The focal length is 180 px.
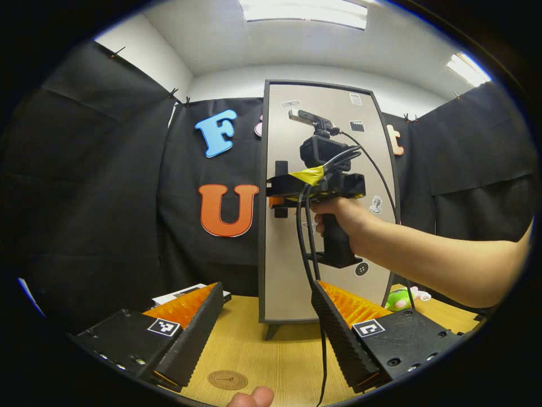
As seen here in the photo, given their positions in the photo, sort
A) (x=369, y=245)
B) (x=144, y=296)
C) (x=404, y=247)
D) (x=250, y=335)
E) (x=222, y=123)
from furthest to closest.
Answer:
(x=222, y=123) → (x=144, y=296) → (x=250, y=335) → (x=369, y=245) → (x=404, y=247)

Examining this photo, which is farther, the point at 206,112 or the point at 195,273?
the point at 206,112

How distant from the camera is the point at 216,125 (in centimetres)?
99.7

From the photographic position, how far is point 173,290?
80.2 cm

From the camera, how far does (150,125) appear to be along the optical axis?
0.77 meters

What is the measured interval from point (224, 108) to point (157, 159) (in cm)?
58.8

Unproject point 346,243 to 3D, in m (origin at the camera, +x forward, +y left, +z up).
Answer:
(0.239, -0.109, -0.066)

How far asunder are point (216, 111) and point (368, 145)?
1.01 m

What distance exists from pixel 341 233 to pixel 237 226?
65.4cm

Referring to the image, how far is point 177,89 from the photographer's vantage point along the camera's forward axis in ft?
3.02

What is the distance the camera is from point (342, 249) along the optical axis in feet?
0.78

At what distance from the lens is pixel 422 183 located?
83.5 centimetres

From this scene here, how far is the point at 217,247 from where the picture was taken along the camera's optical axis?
32.57 inches

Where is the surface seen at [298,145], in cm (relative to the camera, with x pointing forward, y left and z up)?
(44.5, -7.1, 17.1)

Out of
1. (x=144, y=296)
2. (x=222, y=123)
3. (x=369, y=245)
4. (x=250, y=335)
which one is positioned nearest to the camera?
(x=369, y=245)

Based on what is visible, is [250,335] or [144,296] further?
[144,296]

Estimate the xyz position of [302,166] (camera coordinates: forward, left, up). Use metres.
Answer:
(0.439, -0.078, 0.105)

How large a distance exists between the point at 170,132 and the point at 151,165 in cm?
29.7

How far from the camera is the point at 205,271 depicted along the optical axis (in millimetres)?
819

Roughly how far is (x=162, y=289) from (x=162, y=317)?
0.95 metres

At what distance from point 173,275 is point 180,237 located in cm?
25.5

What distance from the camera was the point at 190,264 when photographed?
82.7 cm

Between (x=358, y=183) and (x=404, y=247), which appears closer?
(x=404, y=247)
